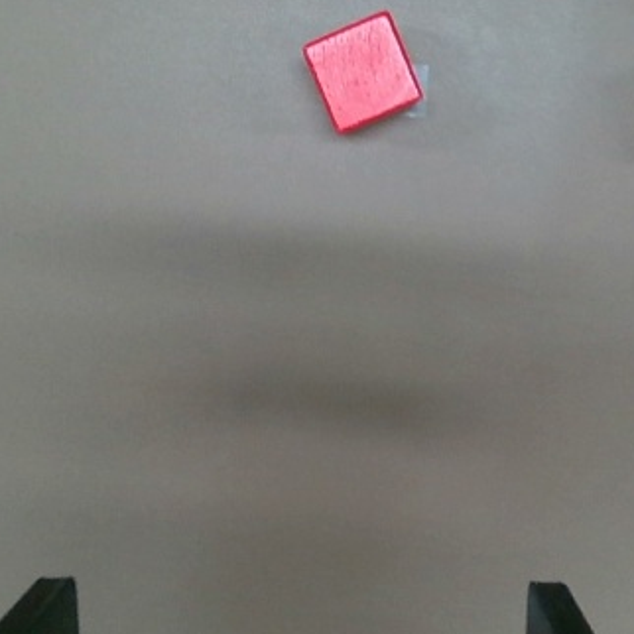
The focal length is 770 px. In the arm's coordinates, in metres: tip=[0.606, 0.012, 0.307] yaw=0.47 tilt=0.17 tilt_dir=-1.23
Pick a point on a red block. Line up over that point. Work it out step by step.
Red block: at (363, 71)
Spot straight below the gripper: (346, 278)
Error right in the image ≈ 0.012 m
Error up in the image ≈ 0.119 m
Image right, in the arm's axes = (cos(yaw), sin(yaw)) = (cos(0.47), sin(0.47)) = (0.892, 0.453)
Image up, in the arm's axes = (-sin(yaw), cos(yaw)) = (-0.453, 0.892)
Move = error right × image right + error up × image up = 0.012 × (0.892, 0.453) + 0.119 × (-0.453, 0.892) = (-0.043, 0.112) m
Target = tip + move = (0.606, 0.012) + (-0.043, 0.112) = (0.563, 0.124) m
Length of the move = √((-0.043)² + 0.112²) = 0.120 m
Lined up to begin with (within 0.02 m)? 0.120 ≥ 0.02, so no
